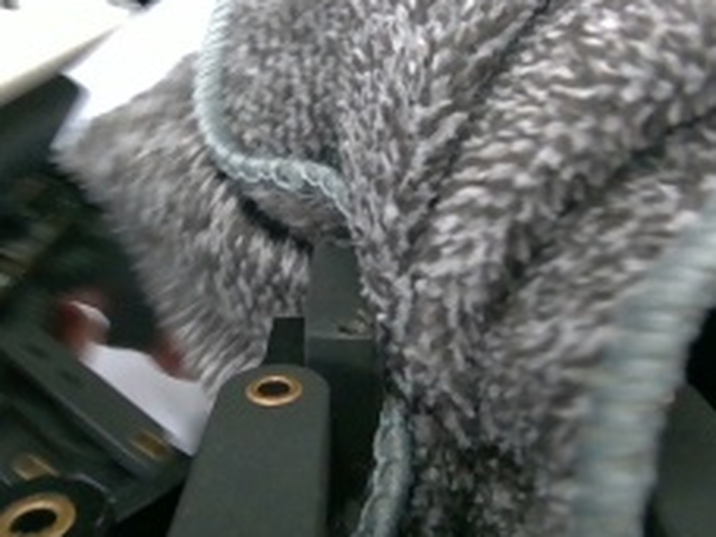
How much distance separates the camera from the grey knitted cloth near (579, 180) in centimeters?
6.5
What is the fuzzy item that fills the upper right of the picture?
It is a fluffy grey cloth with a pale blue-grey stitched edge.
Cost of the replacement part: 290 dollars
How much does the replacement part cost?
The replacement part costs 290 dollars.
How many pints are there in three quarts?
Six pints
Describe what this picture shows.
A close-up view shows dark gripper parts with brass-coloured rings up against a fluffy grey cloth with pale stitched edging.
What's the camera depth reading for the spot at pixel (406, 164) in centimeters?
7.2
